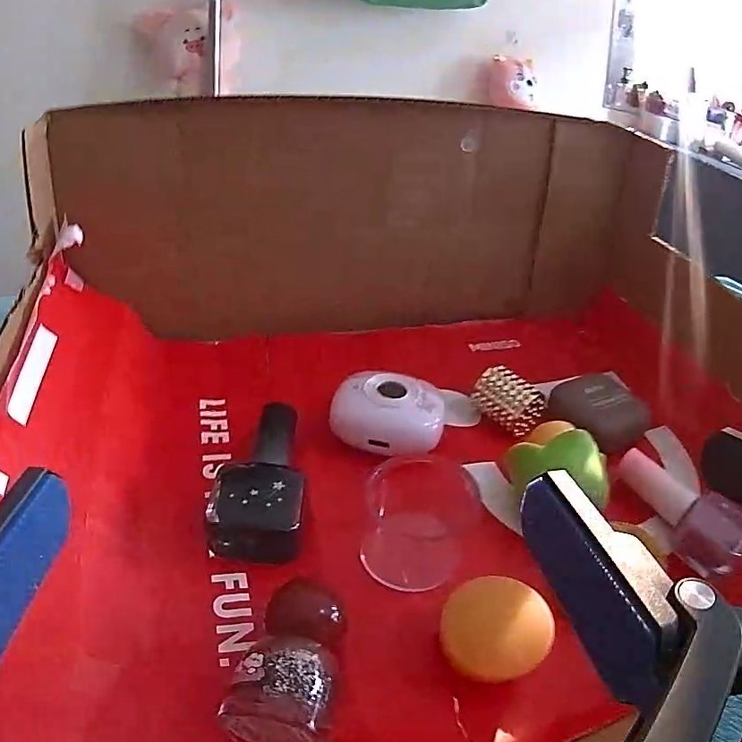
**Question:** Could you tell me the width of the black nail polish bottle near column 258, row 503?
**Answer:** roughly 3.3 cm

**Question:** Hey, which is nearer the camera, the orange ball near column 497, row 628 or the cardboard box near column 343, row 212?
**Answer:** The orange ball, I think.

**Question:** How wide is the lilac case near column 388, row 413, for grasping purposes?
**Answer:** 5.0 cm

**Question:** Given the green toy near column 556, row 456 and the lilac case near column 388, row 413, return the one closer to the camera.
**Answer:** The green toy.

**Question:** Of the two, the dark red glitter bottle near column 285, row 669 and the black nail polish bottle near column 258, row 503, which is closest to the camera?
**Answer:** That's the dark red glitter bottle.

